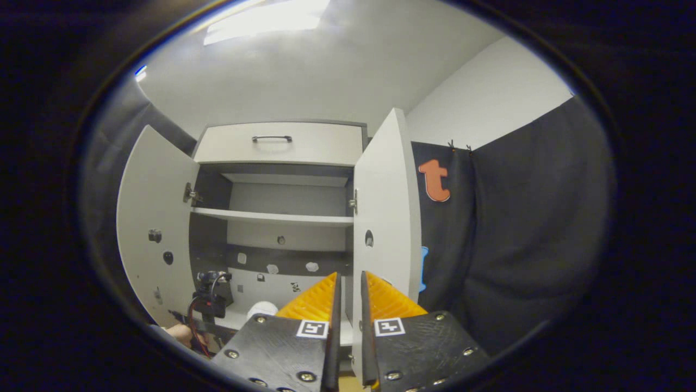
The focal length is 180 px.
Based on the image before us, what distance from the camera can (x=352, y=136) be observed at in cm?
45.0

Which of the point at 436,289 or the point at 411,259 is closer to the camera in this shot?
the point at 411,259

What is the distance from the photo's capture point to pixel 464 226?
735mm

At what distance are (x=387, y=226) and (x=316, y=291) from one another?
145 mm

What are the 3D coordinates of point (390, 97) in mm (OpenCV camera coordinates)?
(440, -1244, 1526)

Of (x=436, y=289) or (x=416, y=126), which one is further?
(x=416, y=126)

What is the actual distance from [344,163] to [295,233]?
0.388m

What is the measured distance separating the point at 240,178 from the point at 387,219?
56.7cm

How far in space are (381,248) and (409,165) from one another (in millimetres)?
135

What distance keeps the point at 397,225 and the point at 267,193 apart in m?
0.572

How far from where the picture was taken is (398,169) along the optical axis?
201 millimetres

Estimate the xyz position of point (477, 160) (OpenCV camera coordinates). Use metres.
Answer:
(0.756, -0.263, 0.800)

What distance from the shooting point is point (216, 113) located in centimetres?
140.3

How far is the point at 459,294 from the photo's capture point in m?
0.682

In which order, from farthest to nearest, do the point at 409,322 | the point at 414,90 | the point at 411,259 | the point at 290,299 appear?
the point at 414,90
the point at 290,299
the point at 411,259
the point at 409,322

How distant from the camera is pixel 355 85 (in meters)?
1.368

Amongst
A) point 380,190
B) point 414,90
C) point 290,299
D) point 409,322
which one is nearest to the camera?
point 409,322

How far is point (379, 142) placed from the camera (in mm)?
265

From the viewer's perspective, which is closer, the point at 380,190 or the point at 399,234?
the point at 399,234

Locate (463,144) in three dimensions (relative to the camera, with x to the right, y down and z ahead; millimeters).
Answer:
(801, -448, 973)

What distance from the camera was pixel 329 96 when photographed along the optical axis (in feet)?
4.951

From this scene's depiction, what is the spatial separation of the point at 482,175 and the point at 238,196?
3.960 feet

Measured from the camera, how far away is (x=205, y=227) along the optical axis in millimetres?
422
